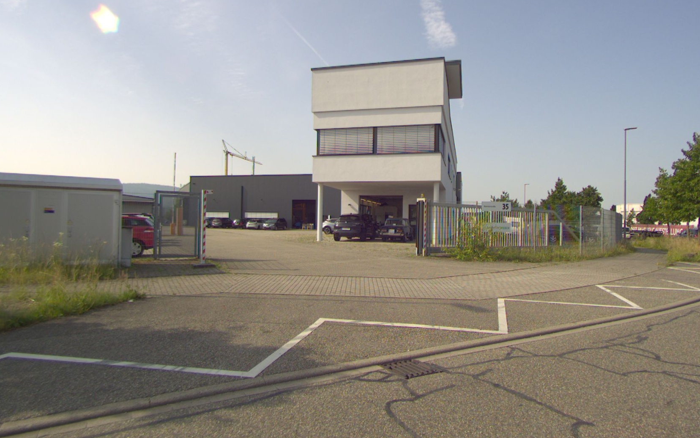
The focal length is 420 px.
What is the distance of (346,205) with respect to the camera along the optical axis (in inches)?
1208

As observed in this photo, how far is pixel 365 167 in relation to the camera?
79.0 feet

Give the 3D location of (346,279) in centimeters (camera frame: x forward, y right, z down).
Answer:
(969, -8, 135)

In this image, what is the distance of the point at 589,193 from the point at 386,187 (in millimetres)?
26668

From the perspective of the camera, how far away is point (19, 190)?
9.71 meters

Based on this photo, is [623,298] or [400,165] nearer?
[623,298]

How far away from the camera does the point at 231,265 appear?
11.9 metres

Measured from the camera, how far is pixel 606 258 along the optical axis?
15.5m

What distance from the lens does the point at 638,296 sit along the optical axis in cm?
833

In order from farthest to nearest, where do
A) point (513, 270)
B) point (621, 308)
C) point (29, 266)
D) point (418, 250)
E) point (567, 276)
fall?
point (418, 250), point (513, 270), point (567, 276), point (29, 266), point (621, 308)

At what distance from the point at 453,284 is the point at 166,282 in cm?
622

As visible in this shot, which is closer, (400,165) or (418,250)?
(418,250)

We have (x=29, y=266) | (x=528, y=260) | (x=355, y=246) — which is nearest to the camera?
(x=29, y=266)

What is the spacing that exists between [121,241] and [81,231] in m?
1.05

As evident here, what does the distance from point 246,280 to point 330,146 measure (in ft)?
53.9

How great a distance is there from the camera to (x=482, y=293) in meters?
8.48

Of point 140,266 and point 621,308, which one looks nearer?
point 621,308

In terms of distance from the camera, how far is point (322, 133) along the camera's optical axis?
24.9 m

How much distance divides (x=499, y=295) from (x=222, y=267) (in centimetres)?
698

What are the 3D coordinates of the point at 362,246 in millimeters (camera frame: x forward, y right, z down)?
(18552, 588, 1162)

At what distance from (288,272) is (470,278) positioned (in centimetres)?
457

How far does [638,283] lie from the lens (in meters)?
9.89

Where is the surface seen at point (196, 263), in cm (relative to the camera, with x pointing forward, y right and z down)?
(1140, -419, 117)
